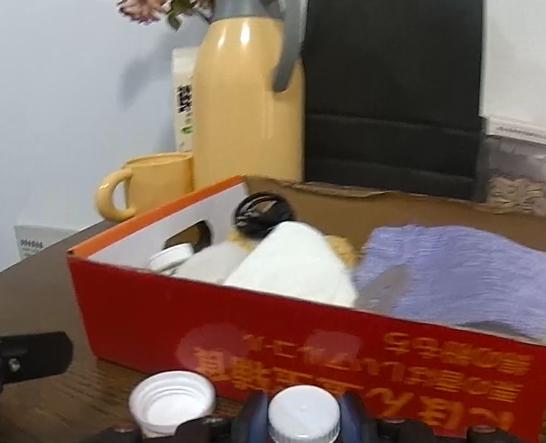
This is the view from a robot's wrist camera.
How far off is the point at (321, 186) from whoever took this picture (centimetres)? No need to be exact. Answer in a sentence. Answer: Measured from the camera, the point at (321, 186) is 39 cm away.
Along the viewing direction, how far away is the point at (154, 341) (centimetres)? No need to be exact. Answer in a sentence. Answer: Judging by eye, the point at (154, 341) is 21 cm from the camera.
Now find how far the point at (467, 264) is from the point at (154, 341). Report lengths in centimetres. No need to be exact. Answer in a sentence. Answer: In the real scene, the point at (154, 341) and the point at (467, 264) are separated by 17 cm, point to point.
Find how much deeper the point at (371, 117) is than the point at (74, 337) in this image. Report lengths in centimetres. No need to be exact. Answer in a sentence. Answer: Relative to the camera, the point at (371, 117) is deeper than the point at (74, 337) by 28 cm.
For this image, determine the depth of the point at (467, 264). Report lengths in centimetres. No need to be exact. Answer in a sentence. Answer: Relative to the camera, the point at (467, 264) sits at a depth of 19 cm.
